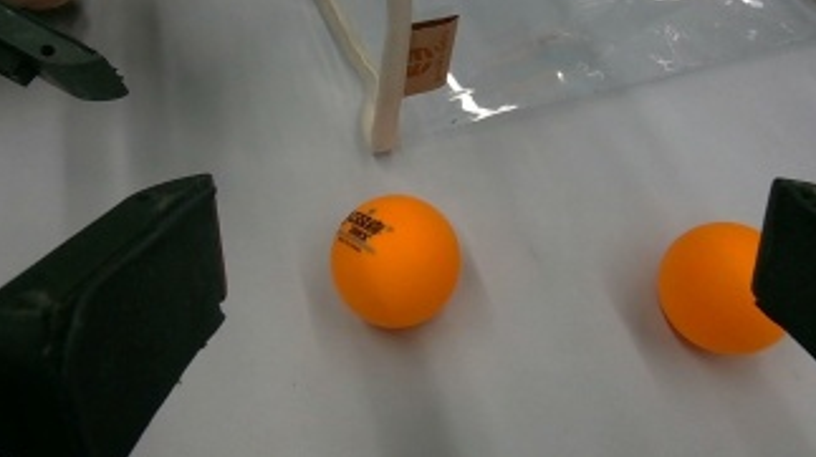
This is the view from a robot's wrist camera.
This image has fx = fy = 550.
Going by the photo, to move the printed ball @ (395, 261) to where the plain ball @ (716, 286) is, would you go right or left? -> right
Considering the gripper fingers open to 7 centimeters, is the printed ball @ (395, 261) too wide to fit between them? Yes or no? -> no
